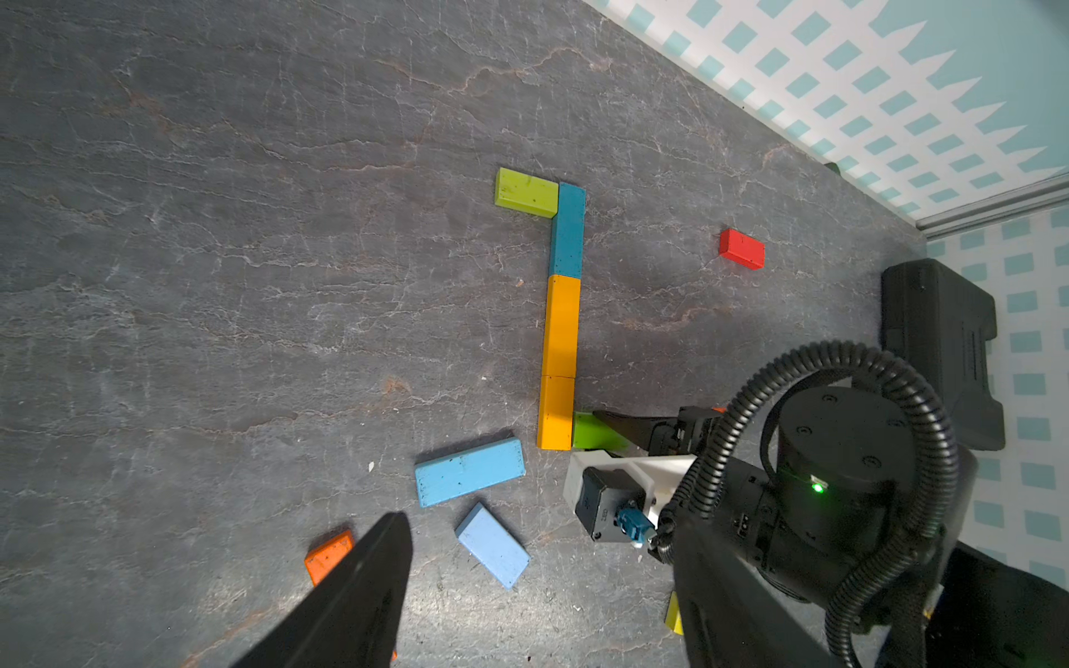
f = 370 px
**Question:** The light blue block at (492,546) — how long is it?
[A] 64 mm [B] 100 mm
**Answer:** [A] 64 mm

**Question:** Along the viewing direction, how far away is the lime block at (525,191)?
[A] 647 mm [B] 353 mm
**Answer:** [B] 353 mm

**Question:** Need depth of the light blue block at (492,546) from the camera.
[A] 142 mm [B] 296 mm
**Answer:** [B] 296 mm

